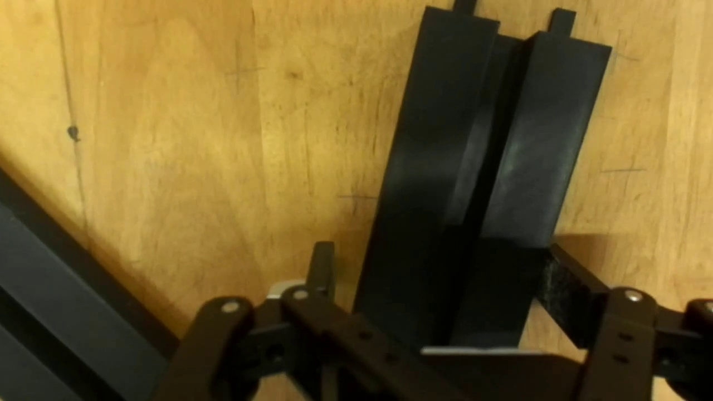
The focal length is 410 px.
| lens-to-point at column 653, row 77 distance | 152 millimeters |
| depth of the thin pegs at column 561, row 22 | 148 millimeters |
| the point at column 45, row 280 distance from lens | 156 millimeters |
| the point at column 386, row 376 distance from viewpoint | 79 millimeters |
| the point at column 601, row 361 depth (from camera) | 83 millimeters |
| the point at column 533, row 328 observed depth | 168 millimeters |
| the point at column 186, row 338 camera distance | 95 millimeters |
